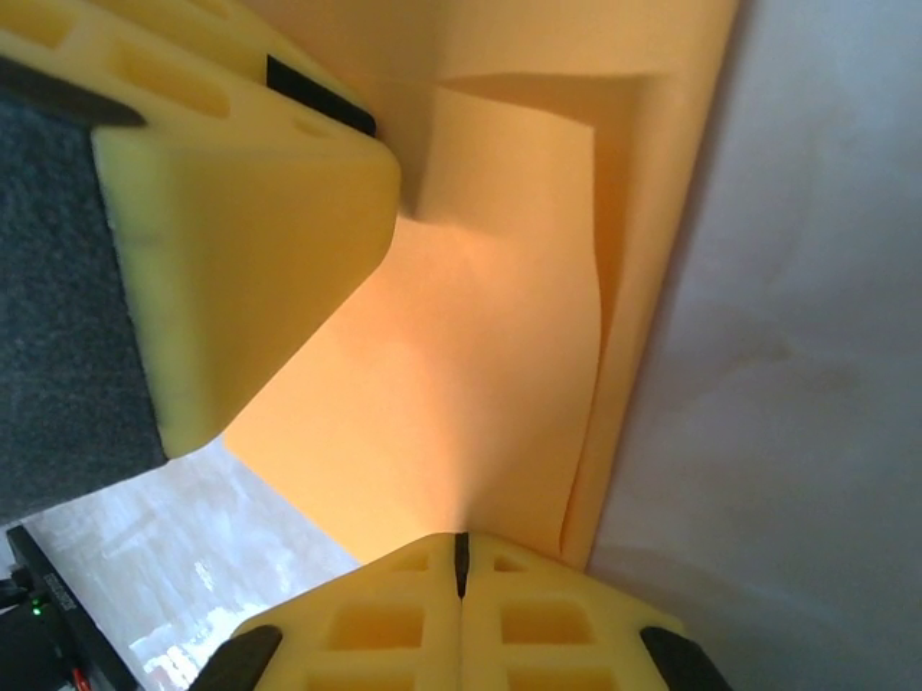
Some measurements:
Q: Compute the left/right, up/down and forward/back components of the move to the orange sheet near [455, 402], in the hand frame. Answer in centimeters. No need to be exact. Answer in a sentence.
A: Seen from the gripper's frame, the fingertips reach the orange sheet near [455, 402] by moving 0 cm left, 3 cm up and 1 cm forward.
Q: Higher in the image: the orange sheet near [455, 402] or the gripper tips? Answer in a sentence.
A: In the image, the orange sheet near [455, 402] appears higher than the gripper tips.
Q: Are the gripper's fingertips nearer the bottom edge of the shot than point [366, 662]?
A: No.
